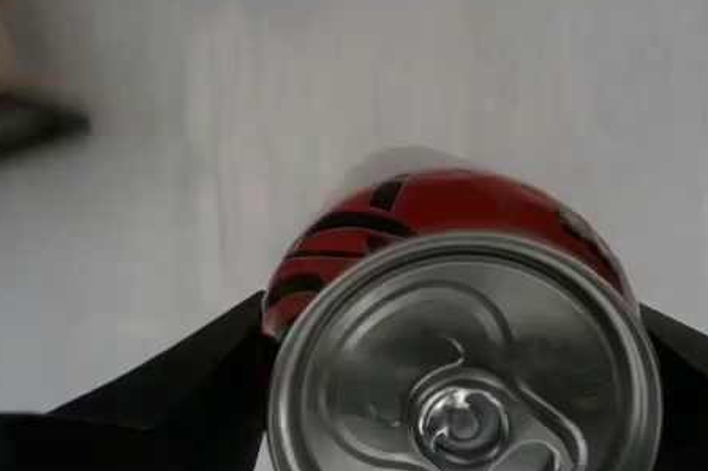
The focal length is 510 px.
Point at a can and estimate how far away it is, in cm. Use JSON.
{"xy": [466, 391], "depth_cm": 7.2}
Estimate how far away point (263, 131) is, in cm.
21.3
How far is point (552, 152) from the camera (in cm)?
21.5
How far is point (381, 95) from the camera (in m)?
0.213
